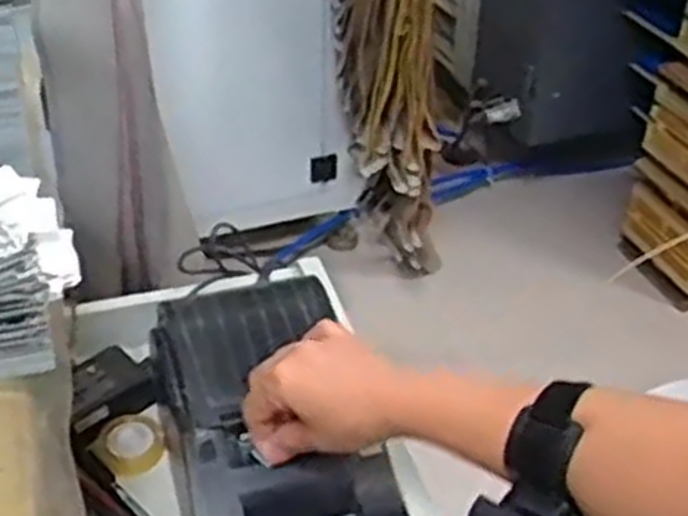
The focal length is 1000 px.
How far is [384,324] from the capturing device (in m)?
1.665

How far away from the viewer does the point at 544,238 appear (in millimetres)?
1854

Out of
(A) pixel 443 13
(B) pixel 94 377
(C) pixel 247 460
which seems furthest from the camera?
(A) pixel 443 13

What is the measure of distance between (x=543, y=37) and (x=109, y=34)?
0.850 meters

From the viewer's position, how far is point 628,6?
156.1cm

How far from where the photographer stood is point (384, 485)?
668 mm

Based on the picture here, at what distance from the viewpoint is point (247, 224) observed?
1836 mm

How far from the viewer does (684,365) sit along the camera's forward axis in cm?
172.6

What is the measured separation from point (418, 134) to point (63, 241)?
0.901 meters

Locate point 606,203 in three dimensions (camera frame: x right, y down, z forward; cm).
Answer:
(50.5, -10.5, 194.3)

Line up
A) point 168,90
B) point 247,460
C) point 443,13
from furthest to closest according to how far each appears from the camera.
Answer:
point 443,13 → point 168,90 → point 247,460

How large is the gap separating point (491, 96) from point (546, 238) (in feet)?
0.929

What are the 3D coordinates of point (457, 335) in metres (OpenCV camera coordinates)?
(0.191, 0.131, 1.697)

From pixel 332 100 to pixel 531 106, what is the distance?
0.396 metres

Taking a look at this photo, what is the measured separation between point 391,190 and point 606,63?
1.474ft

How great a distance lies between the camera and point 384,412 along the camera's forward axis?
57.0 cm

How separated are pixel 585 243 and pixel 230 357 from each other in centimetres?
128.2

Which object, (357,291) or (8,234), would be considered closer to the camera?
(8,234)

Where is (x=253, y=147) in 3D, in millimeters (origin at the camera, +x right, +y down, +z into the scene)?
(-156, -191, 1726)

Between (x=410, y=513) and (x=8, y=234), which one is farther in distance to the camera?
(x=410, y=513)

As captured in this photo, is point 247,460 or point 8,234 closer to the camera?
point 8,234

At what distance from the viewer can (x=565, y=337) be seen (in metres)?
1.731

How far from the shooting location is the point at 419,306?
1716 mm
